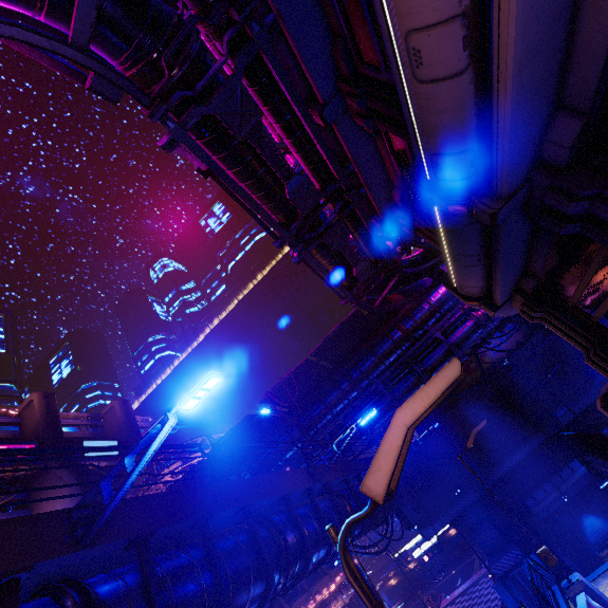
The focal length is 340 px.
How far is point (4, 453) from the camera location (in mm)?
5480

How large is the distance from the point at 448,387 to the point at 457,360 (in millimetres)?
238

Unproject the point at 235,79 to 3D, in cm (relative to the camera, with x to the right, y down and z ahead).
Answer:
(-124, -406, 612)

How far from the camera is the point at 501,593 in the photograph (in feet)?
81.5

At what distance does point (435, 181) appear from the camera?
5.52m

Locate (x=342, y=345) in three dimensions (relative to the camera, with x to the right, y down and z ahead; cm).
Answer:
(253, 271, 2232)

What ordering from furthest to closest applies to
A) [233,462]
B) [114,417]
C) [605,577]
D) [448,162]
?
[114,417] > [233,462] > [605,577] > [448,162]

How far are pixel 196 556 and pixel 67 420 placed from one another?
7560 centimetres

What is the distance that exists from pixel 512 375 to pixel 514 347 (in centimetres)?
390

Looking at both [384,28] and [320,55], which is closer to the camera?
[384,28]

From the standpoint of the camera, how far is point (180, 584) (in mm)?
6084

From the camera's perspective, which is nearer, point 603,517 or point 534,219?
point 534,219

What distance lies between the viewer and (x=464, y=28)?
10.7 feet

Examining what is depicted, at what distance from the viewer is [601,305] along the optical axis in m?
7.16

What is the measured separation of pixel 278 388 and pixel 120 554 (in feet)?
49.7

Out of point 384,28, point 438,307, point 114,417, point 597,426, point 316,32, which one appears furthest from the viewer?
point 114,417

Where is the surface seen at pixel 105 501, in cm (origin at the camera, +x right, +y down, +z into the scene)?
(-296, 295, 509)

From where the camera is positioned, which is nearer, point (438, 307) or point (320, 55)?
point (320, 55)

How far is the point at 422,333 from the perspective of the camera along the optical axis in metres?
22.8

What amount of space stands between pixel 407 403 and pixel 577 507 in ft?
105

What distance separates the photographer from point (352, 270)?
521 inches

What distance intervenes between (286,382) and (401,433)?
18.9 metres

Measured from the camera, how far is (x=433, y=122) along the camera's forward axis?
4364 millimetres
